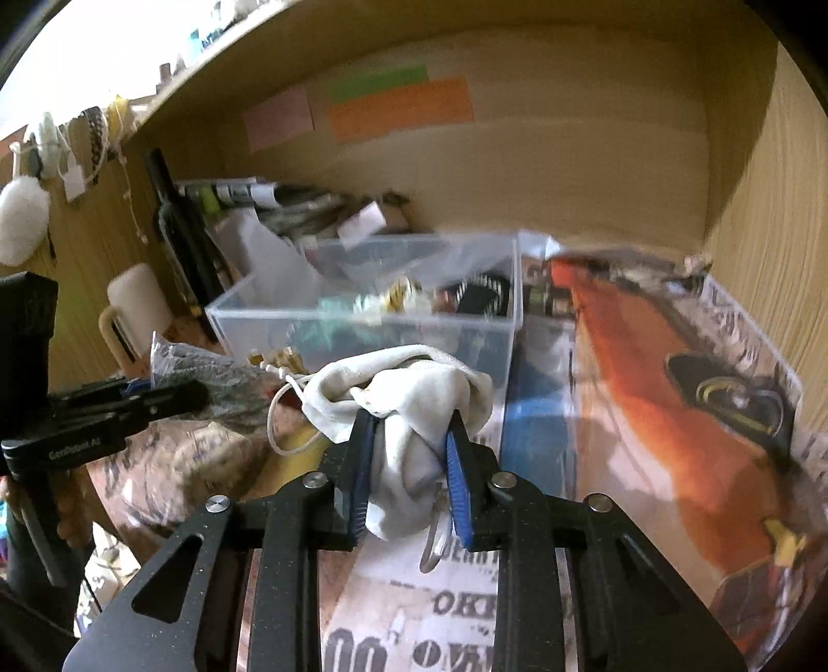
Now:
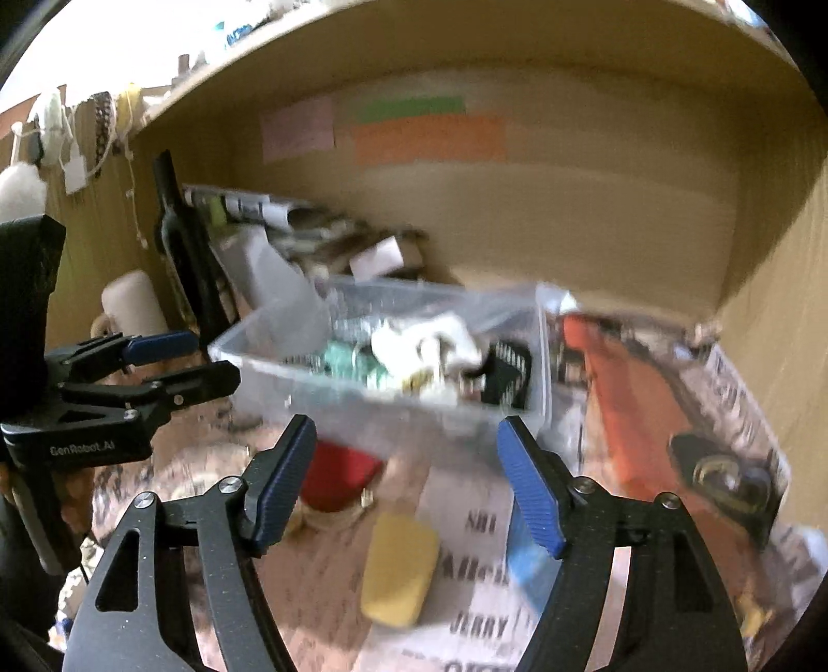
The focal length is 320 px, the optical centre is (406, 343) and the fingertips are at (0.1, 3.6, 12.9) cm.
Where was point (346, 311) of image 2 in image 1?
[336, 272]
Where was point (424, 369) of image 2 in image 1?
[401, 285]
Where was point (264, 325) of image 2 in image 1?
[258, 287]
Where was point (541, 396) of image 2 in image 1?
[513, 308]
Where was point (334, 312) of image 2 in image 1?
[324, 274]
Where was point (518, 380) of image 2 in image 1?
[496, 300]
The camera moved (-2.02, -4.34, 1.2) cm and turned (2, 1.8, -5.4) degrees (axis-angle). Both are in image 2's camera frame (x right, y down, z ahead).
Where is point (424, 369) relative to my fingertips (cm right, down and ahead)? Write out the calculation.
Same point in image 1: (401, 285)
Lens distortion: small
Without the rotation = (401, 285) rotated by (-2, -1.8, 5.4) degrees = (396, 296)
Parallax in y = 296 - 369 = -73 px
Pixels from centre = 296 - 343 = -47 px
Depth = (focal length * move down - pixels from centre * move ahead) / parallax = (320 * (-4.34) - (-47) * 1.2) / (-73) = (-1388.8 - (-56.4)) / (-73) = -1332.4 / (-73) = 18.3 cm
Right of the camera = (x - centre x) * depth / focal length = (424 - 406) * 18.3 / 320 = 1.0 cm
Down from the camera = (y - centre y) * depth / focal length = (369 - 343) * 18.3 / 320 = 1.5 cm
Offset = (right, down, depth) - fingertips = (1.0, 1.5, 18.3) - (0.1, 3.6, 12.9) = (0.9, -2.1, 5.4) cm
Is that point where the fingertips would close? no
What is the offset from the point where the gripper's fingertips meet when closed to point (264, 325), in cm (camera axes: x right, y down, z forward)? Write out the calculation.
Same point in image 1: (258, 287)
Lens distortion: too large to triangulate
Estimated depth ~ 28.7 cm
Right of the camera ~ -13.7 cm
Down from the camera ~ -1.7 cm
Offset = (right, down, depth) - fingertips = (-13.7, -1.7, 28.7) - (0.1, 3.6, 12.9) = (-13.8, -5.3, 15.8) cm
Is that point where the fingertips would close? no
